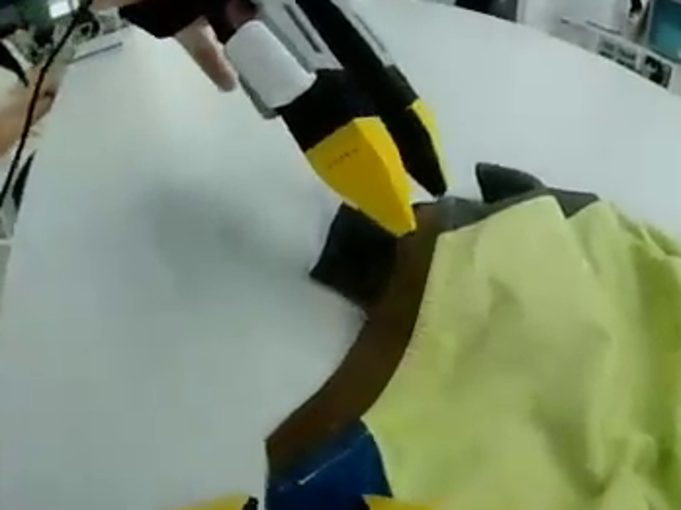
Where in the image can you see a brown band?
(361,366)

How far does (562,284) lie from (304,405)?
10.9 centimetres

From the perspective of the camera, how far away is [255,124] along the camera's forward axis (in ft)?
1.112

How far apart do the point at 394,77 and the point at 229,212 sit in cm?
12.1

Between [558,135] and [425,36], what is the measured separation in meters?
0.428

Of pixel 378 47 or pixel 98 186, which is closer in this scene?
pixel 378 47

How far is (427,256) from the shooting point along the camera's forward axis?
16.0 centimetres

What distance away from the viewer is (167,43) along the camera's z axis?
719mm

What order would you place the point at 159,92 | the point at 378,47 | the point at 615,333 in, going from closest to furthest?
1. the point at 615,333
2. the point at 378,47
3. the point at 159,92

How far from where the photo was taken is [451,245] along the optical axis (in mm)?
159

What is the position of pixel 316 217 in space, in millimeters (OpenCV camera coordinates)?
(-13, -21, 231)

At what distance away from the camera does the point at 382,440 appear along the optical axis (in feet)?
0.421

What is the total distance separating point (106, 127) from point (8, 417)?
1.088ft

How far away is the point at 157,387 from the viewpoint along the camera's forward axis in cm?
14.7

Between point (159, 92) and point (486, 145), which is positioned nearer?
point (486, 145)

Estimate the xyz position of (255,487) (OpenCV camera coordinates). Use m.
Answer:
(-0.027, 0.076, 0.118)

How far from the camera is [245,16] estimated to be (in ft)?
0.449

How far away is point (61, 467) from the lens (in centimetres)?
11.6
